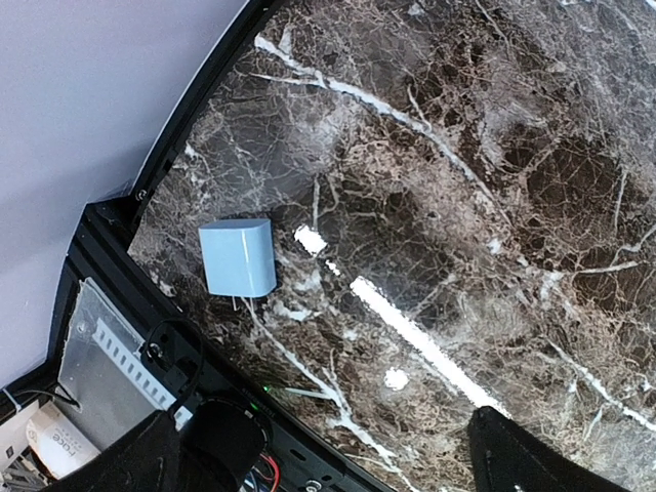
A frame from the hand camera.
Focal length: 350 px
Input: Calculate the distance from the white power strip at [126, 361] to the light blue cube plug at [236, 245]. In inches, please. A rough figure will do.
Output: 8 in
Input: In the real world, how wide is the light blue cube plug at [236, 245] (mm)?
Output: 43 mm
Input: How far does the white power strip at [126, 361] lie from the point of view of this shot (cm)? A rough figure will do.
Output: 30 cm
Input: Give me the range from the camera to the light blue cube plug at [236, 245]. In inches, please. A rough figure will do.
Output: 8 in
